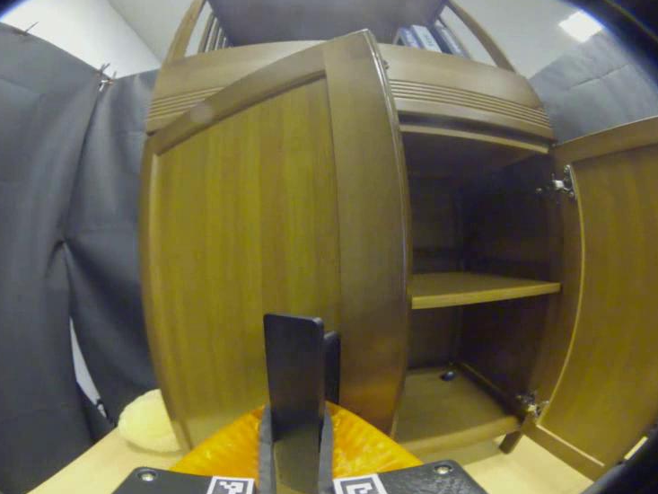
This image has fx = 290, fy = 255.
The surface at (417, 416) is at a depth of 472 millimeters.
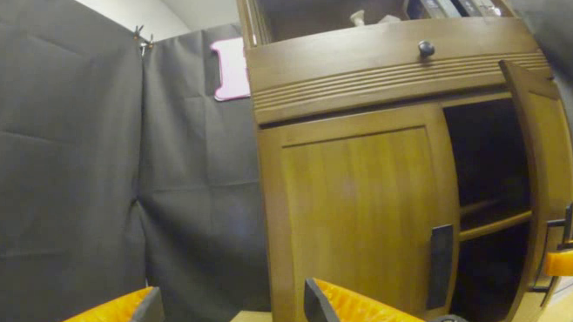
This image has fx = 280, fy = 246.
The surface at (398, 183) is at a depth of 347 millimeters.
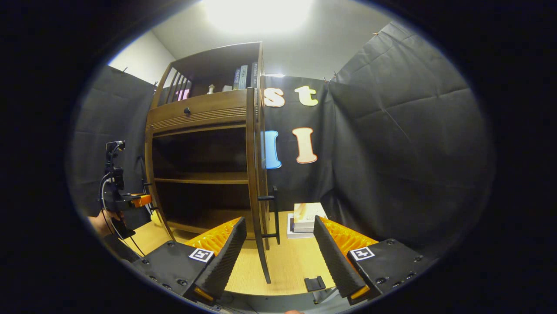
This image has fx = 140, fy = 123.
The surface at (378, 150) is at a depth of 633 millimeters.
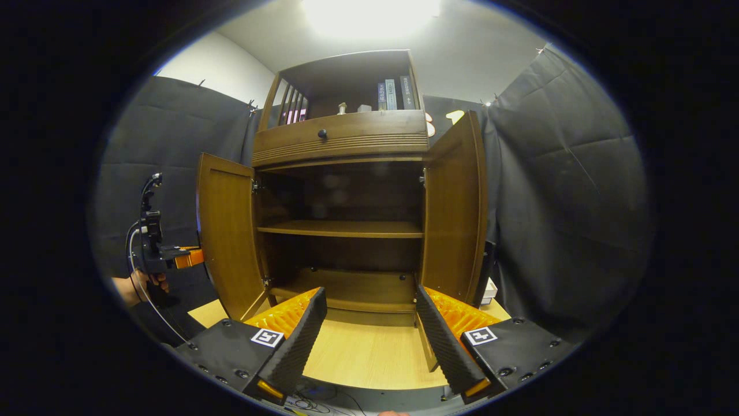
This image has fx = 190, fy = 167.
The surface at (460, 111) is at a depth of 1155 millimeters.
